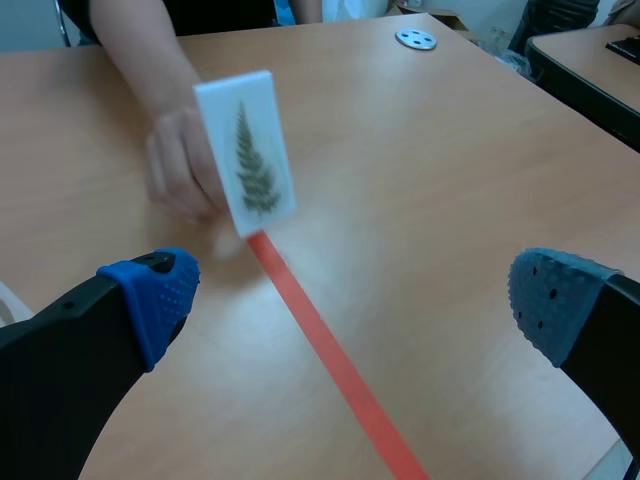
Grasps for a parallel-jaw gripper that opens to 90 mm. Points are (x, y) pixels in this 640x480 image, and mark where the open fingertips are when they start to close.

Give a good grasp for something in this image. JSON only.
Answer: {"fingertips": [[184, 141], [296, 120]]}

